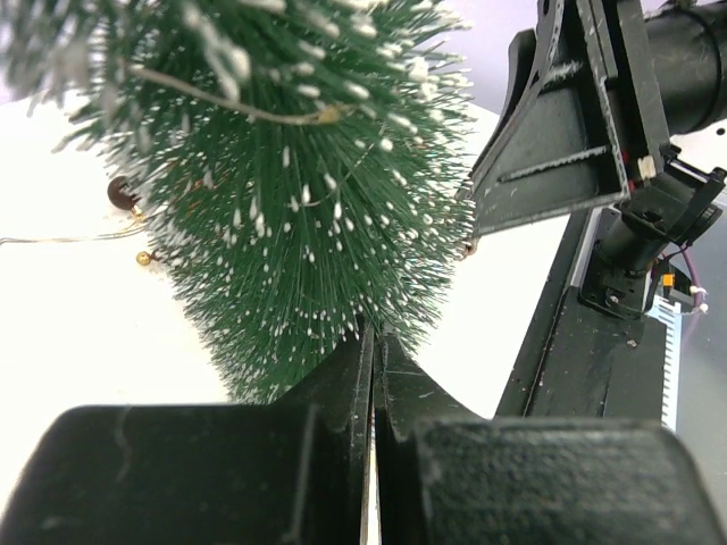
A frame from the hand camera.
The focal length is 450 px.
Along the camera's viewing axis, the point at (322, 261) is 11.8 cm out.
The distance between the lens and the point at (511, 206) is 21.3 cm.
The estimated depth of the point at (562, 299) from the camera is 50.7 cm.
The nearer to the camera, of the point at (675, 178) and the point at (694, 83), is the point at (694, 83).
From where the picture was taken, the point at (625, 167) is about 20.1 cm away.
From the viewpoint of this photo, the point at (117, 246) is 44.5 cm away.
